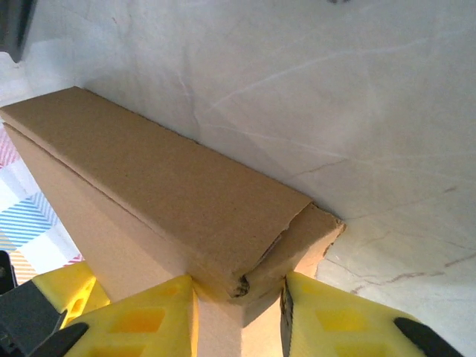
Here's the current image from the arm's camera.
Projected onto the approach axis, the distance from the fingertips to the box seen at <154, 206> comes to 9 millimetres.
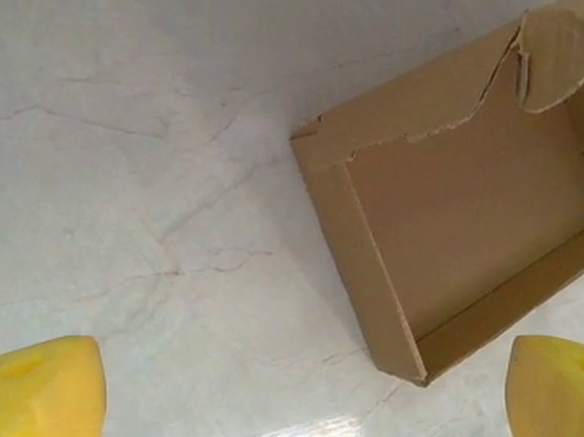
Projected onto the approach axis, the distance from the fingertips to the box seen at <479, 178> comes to 281 millimetres.
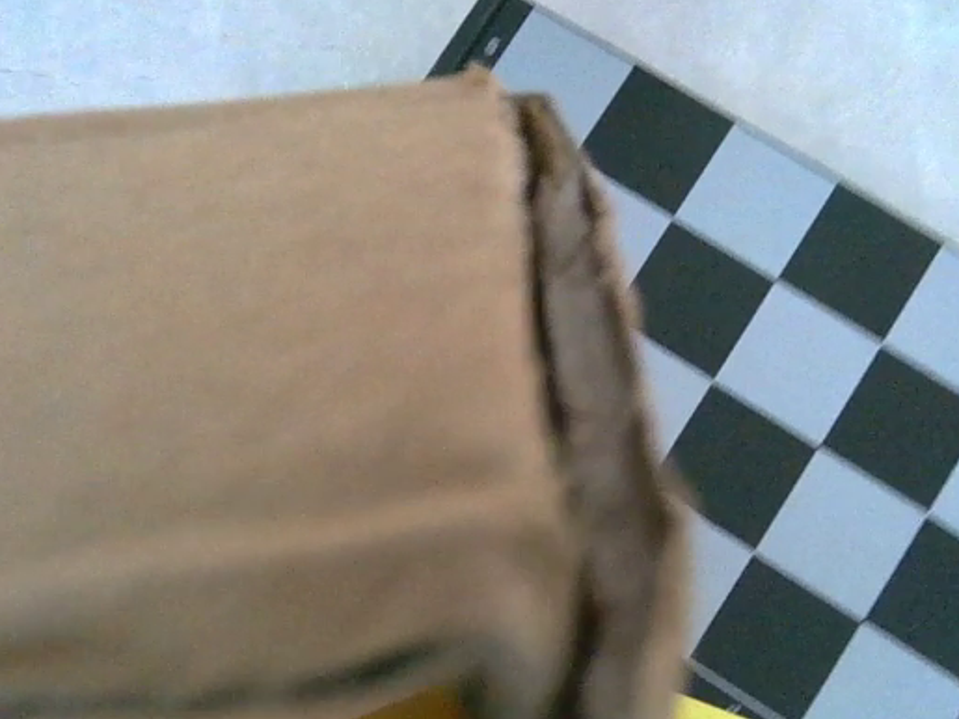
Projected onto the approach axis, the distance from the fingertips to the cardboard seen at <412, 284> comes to 154 millimetres.
